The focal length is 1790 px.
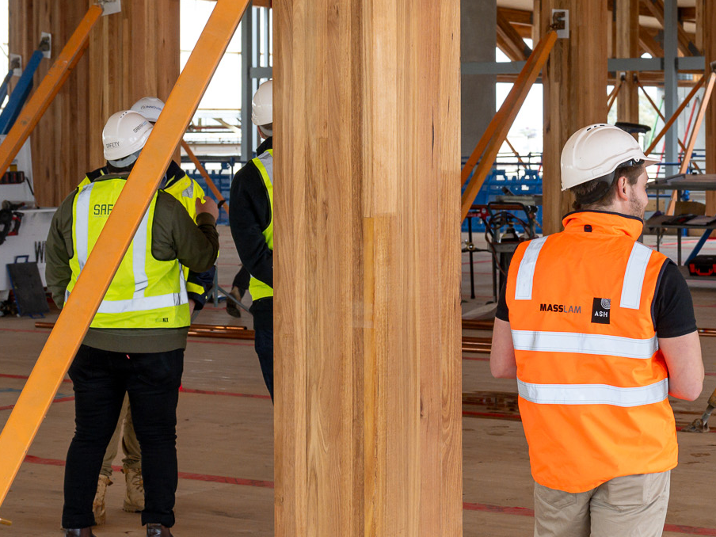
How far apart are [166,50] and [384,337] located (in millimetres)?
6441

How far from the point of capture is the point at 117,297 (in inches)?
266

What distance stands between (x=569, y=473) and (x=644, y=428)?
21 cm

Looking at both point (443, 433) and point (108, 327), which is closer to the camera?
point (443, 433)

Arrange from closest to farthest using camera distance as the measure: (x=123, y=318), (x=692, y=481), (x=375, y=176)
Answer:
(x=375, y=176) → (x=123, y=318) → (x=692, y=481)

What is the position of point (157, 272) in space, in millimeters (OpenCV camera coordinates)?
(-744, 13, 6798)

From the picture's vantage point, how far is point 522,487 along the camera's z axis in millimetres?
8210

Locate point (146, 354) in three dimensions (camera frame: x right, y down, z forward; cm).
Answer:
(-79, 32, 685)

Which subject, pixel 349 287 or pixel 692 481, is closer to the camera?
pixel 349 287

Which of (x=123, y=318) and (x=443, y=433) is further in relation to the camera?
(x=123, y=318)

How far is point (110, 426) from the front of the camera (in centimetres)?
710

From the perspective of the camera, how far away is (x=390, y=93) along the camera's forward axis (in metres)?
4.87

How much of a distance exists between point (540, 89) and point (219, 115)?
7.50 m

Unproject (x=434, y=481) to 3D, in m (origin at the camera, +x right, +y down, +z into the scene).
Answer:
(0.21, 0.59, 4.99)

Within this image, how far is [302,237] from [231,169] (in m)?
30.2

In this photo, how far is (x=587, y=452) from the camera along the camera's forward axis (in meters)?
4.24

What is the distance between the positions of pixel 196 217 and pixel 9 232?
32.2ft

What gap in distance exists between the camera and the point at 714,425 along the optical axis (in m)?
9.79

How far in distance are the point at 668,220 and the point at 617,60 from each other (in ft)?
20.8

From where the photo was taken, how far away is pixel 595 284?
13.8 ft

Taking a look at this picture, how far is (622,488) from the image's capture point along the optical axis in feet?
13.9

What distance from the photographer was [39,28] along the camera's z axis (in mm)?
18159

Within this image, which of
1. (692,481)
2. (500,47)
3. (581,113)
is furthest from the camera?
(500,47)
